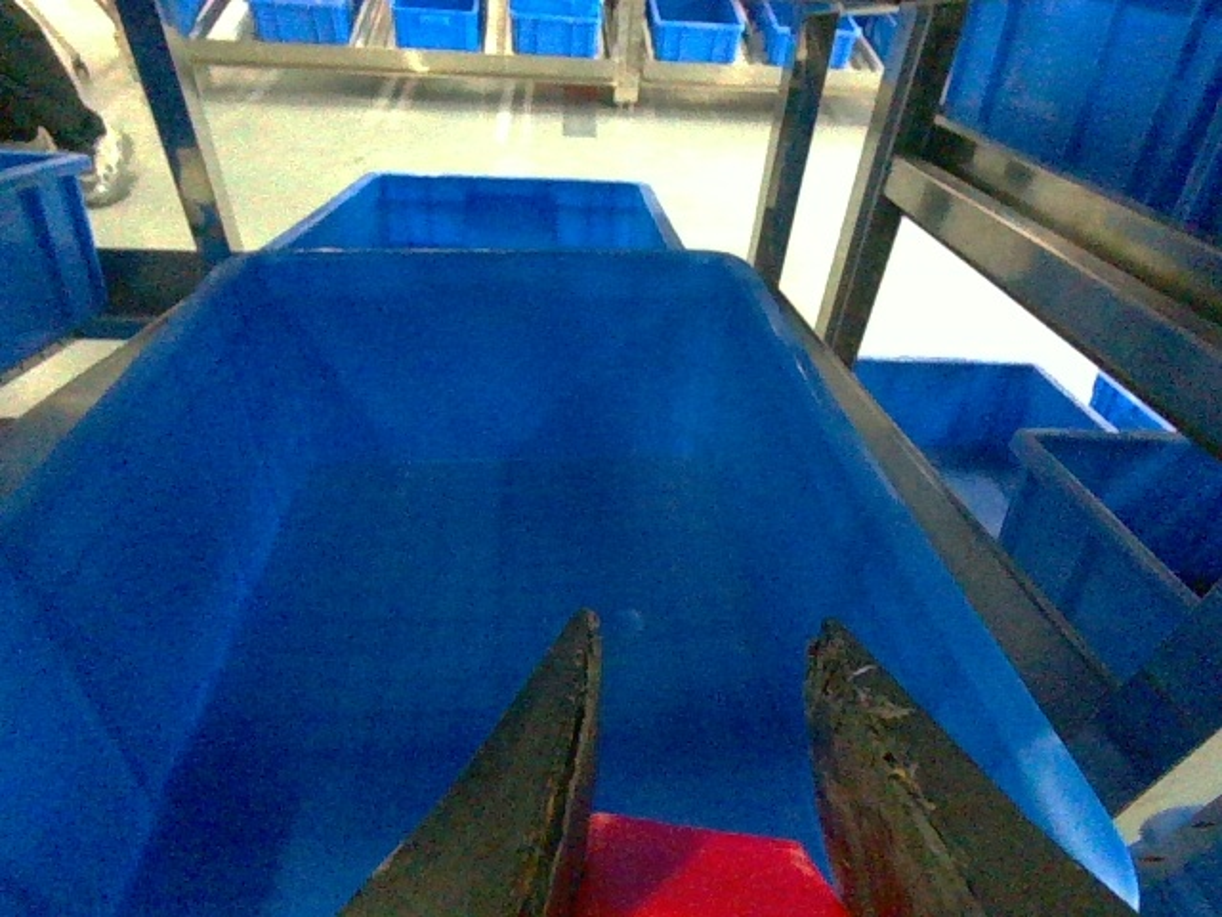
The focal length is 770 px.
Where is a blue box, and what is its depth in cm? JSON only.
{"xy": [388, 211], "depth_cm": 88.2}
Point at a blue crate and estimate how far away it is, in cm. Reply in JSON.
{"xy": [52, 287], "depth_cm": 83.5}
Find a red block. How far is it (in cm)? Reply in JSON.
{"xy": [646, 868], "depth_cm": 8.3}
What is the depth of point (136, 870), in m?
0.311
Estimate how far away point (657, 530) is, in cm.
52.9
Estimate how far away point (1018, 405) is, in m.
1.246
